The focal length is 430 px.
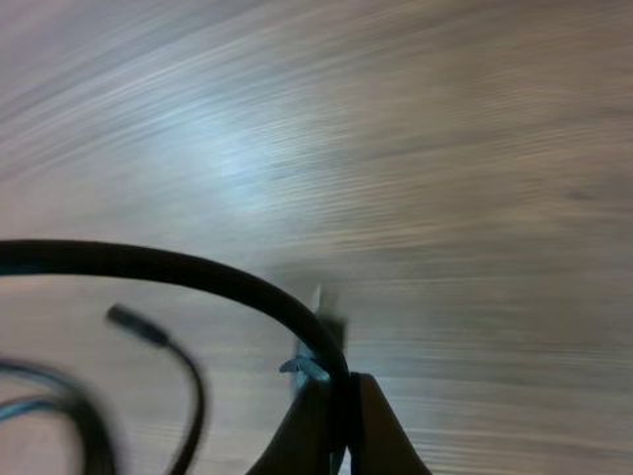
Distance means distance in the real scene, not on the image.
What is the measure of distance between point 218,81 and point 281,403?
0.737 feet

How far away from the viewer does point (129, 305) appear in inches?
14.09

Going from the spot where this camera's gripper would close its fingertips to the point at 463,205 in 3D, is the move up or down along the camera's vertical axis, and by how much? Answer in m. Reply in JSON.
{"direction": "up", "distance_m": 0.052}

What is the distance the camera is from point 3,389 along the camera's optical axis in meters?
0.462

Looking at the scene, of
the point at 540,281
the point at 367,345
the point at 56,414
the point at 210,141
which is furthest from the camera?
the point at 56,414

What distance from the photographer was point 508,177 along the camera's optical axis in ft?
0.700

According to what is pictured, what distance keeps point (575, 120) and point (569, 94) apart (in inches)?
0.51

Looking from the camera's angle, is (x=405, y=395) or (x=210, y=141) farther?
(x=210, y=141)

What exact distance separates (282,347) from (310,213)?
0.098m

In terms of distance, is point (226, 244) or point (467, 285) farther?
point (226, 244)

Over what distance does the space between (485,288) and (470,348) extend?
38 millimetres

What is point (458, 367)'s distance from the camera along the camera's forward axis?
0.805 feet

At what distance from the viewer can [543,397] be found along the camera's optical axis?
22.7 cm

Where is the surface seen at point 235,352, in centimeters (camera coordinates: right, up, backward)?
(-5.9, -8.5, -31.8)

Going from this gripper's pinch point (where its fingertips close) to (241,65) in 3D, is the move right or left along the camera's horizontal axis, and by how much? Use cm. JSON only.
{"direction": "left", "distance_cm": 5.2}

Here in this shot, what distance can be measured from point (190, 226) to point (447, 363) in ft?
0.648

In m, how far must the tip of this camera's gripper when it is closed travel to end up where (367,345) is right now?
0.179

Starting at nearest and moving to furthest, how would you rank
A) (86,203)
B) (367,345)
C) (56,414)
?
(367,345), (86,203), (56,414)

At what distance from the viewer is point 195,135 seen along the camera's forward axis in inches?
11.57

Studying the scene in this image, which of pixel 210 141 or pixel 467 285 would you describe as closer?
pixel 467 285

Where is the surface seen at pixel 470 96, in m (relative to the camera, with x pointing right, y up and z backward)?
(0.079, 0.072, -0.214)

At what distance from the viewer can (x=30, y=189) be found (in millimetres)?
383

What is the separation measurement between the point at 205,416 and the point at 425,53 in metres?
0.307

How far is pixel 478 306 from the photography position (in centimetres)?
23.3

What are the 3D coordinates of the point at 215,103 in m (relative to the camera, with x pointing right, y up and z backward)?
(-0.065, 0.087, -0.282)

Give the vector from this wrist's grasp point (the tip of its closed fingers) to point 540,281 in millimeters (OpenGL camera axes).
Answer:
(111, 11, -122)

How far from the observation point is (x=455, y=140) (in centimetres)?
22.1
